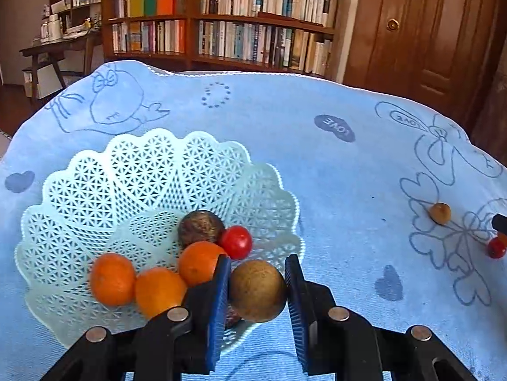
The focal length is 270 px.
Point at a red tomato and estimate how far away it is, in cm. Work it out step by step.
Location: (235, 240)
Edges: (226, 229), (248, 254)
Span in the image = √((248 − 226)² + (254 − 229)²) = 33 px
Actual span ≈ 2.5 cm
Distance = focal length × actual span / span in the image = 270 × 2.5 / 33 = 20.5 cm
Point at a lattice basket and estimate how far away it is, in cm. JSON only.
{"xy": [122, 199], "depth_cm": 24.2}
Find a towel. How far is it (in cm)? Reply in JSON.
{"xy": [365, 162], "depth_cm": 35.2}
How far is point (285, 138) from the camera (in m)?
0.371
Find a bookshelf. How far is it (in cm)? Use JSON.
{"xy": [323, 34], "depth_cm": 113.0}
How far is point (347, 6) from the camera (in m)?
1.066
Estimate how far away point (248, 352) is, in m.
0.164
